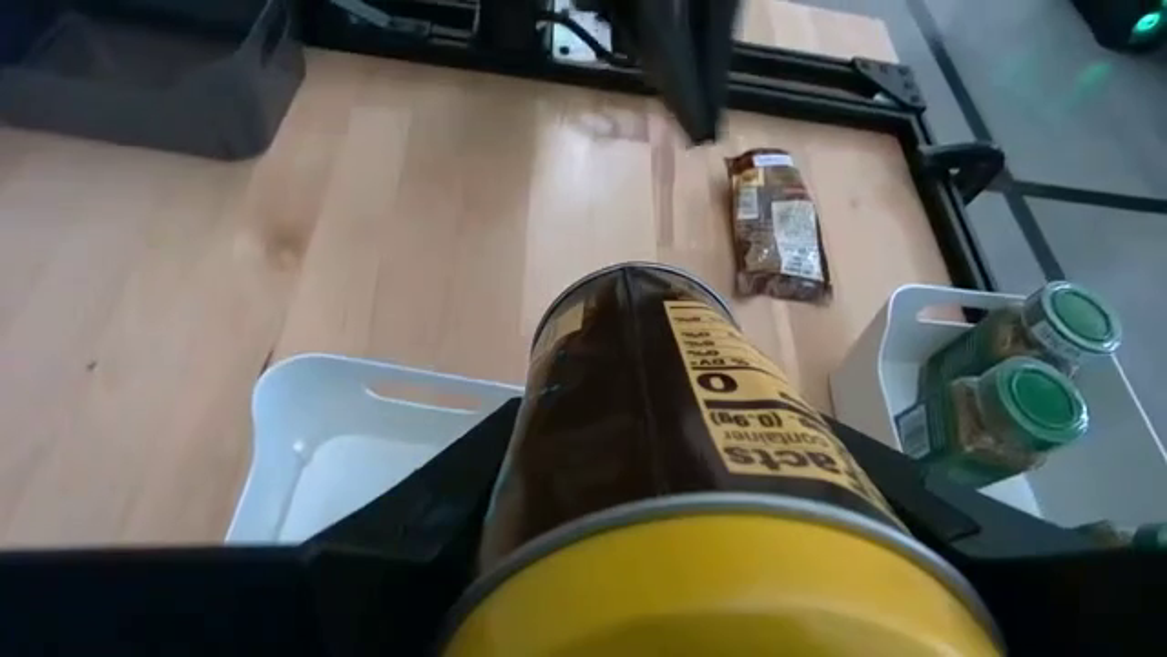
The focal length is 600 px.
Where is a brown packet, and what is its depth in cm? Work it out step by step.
Position in the image: (775, 218)
Edges: (732, 230), (817, 222)
Apparent size = sqrt((817 - 732)^2 + (230 - 222)^2) = 85 px
Actual size ≈ 6.4 cm
Depth = focal length * actual size / apparent size = 600 * 6.4 / 85 = 45.2 cm
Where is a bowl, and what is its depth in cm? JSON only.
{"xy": [347, 438], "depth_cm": 32.5}
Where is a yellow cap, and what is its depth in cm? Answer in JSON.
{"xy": [715, 594], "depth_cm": 4.5}
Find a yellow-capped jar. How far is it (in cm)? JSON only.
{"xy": [675, 402], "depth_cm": 6.7}
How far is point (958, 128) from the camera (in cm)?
209.1
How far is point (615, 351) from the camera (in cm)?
8.2
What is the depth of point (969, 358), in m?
0.353
